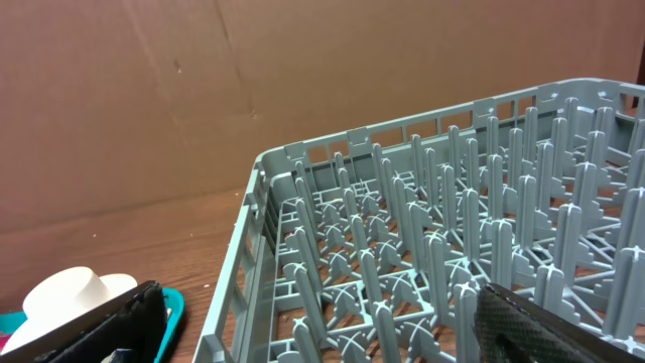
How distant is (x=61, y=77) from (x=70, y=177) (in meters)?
0.205

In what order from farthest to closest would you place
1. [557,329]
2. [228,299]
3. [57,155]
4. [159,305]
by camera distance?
[57,155]
[228,299]
[159,305]
[557,329]

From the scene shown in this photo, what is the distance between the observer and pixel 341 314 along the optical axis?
296 mm

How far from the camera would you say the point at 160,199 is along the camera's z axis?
67.2 centimetres

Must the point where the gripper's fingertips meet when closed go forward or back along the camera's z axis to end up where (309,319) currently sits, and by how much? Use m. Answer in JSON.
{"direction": "forward", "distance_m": 0.167}

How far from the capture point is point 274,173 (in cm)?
49.0

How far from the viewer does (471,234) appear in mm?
323

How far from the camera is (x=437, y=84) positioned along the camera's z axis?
0.561 metres

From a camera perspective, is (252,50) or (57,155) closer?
(252,50)

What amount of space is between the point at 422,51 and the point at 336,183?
10.29 inches

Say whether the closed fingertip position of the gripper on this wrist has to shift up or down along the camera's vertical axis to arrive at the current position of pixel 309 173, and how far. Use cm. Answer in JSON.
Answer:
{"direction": "up", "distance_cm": 4.4}

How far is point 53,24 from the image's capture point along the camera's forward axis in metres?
0.526

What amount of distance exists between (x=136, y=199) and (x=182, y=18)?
14.61 inches

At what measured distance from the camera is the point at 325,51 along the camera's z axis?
541 millimetres

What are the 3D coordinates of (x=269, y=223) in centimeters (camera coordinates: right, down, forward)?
(-6.5, 5.6, 42.3)

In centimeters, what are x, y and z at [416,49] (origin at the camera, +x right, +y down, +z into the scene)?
(16.0, -21.5, 53.7)

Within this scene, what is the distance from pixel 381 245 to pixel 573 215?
7.00 inches

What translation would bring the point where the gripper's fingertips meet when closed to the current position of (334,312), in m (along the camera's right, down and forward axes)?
(0.013, 0.084, 0.201)

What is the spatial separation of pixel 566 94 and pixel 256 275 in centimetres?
46.7

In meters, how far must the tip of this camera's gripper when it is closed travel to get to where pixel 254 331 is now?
0.192

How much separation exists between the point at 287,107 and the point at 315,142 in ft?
0.441

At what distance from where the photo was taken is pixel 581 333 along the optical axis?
64 millimetres

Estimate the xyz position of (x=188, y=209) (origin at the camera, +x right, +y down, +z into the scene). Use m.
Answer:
(-0.246, 0.055, 0.616)

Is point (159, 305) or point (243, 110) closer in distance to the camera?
point (159, 305)

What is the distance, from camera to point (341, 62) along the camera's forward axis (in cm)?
54.7

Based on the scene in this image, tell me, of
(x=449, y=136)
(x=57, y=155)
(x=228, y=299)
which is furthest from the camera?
(x=57, y=155)

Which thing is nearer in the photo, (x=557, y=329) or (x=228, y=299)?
(x=557, y=329)
